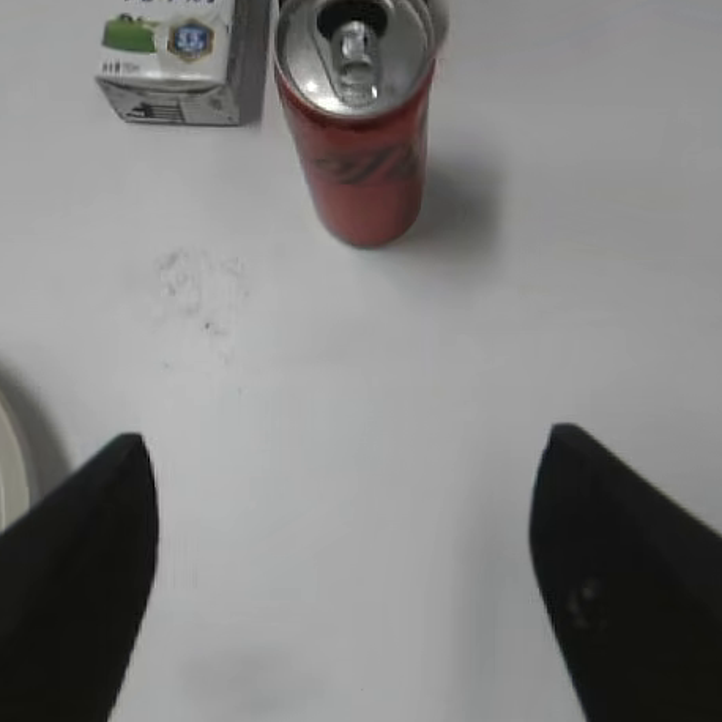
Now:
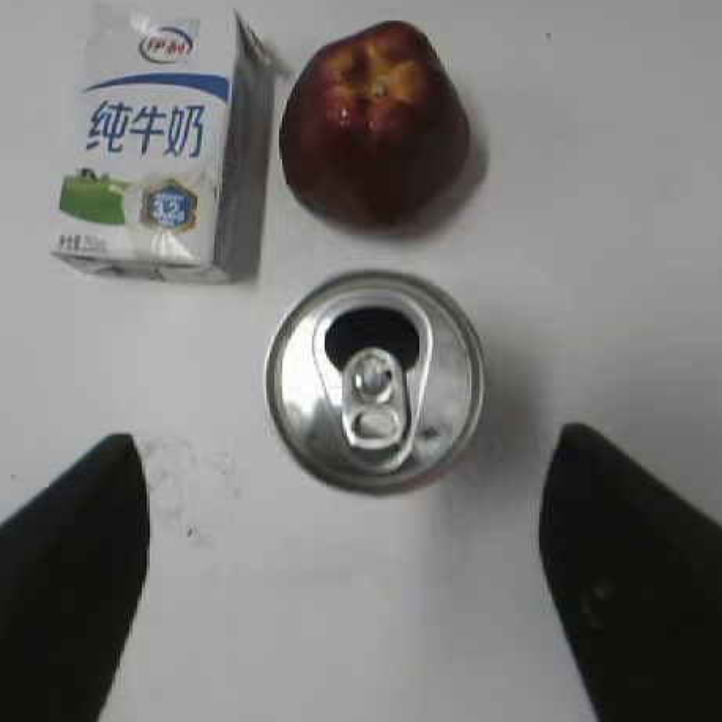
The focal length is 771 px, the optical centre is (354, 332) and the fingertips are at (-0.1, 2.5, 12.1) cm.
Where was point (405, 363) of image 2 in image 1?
[378, 32]
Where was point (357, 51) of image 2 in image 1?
out of view
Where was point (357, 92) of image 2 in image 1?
out of view
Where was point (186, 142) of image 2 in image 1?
out of view
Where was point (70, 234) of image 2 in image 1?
[111, 61]
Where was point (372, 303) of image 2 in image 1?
out of view
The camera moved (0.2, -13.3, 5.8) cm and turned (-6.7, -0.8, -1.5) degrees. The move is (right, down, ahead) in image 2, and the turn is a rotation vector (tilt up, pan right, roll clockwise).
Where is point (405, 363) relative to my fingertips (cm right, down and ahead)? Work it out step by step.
Match in image 1: (378, 32)
Lens distortion: small
With the camera's turn undone = (378, 32) rotated by (6.7, 0.8, 1.5) degrees = (400, -77)
Parallax in y = -77 - 363 = -440 px
Pixels from centre = -77 - 332 = -409 px
Depth = (focal length * move down - pixels from centre * move ahead) / parallax = (771 * (-13.3) - (-409) * 5.8) / (-440) = (-10254.3 - (-2372.2)) / (-440) = -7882.1 / (-440) = 17.9 cm
Right of the camera = (x - centre x) * depth / focal length = (405 - 354) * 17.9 / 771 = 1.2 cm
Down from the camera = (y - centre y) * depth / focal length = (363 - 332) * 17.9 / 771 = 0.7 cm
From the fingertips = (right, down, depth) - fingertips = (1.2, 0.7, 17.9) - (-0.1, 2.5, 12.1) = (1.3, -1.8, 5.8) cm
Would the fingertips close on that exact spot? no
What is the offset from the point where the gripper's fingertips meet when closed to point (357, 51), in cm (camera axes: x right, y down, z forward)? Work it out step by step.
Match in image 1: out of view, so can't triangulate
Depth by eye: about 25.1 cm
Right of the camera = (x - centre x) * depth / focal length = (357 - 354) * 25.1 / 771 = 0.1 cm
Down from the camera = (y - centre y) * depth / focal length = (51 - 332) * 25.1 / 771 = -9.1 cm
From the fingertips = (right, down, depth) - fingertips = (0.1, -9.1, 25.1) - (-0.1, 2.5, 12.1) = (0.2, -11.6, 13.0) cm
Would the fingertips close on that exact spot? no
